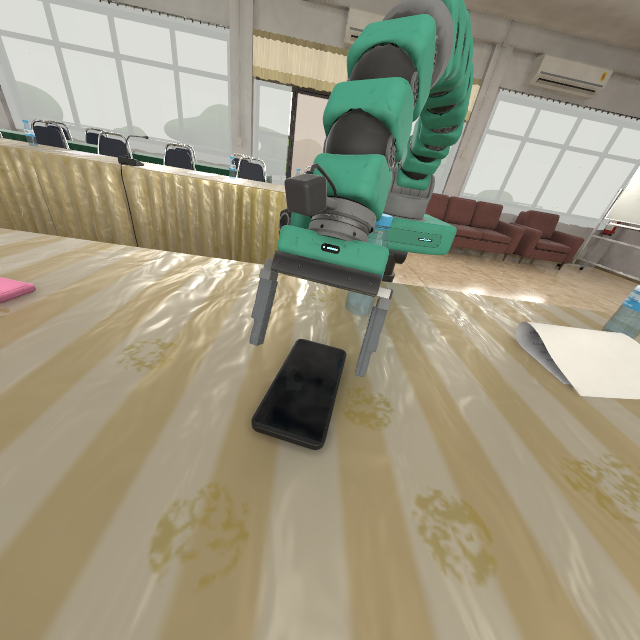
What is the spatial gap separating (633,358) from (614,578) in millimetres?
437

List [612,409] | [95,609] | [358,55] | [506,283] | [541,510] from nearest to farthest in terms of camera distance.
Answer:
[95,609]
[541,510]
[358,55]
[612,409]
[506,283]

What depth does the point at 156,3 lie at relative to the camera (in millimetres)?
3571

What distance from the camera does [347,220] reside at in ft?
0.802

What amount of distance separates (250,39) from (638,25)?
510.3 cm

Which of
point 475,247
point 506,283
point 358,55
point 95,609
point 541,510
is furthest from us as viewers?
point 475,247

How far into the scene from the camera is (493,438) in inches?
11.16

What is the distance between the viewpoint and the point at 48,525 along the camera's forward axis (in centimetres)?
16.8

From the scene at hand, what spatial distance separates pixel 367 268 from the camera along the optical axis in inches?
9.83

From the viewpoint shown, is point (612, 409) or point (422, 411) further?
point (612, 409)

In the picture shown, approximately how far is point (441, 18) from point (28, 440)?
0.564 m

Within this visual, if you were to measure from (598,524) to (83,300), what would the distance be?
64.7cm

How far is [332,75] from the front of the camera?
3.917 meters

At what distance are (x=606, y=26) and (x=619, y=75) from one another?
1.045m

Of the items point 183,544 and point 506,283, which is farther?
point 506,283

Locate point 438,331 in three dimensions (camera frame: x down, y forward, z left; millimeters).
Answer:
(21, 473, -216)

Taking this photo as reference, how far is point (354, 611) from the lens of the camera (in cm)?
15.6

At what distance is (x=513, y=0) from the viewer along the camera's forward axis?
3.289 m

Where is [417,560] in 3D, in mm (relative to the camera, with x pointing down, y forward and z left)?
(169, 182, -68)

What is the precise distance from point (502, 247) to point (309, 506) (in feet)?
18.195

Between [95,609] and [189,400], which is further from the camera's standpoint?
[189,400]

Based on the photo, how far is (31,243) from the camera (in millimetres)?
529

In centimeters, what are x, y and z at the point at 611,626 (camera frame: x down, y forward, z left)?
(19.8, 16.8, -18.9)
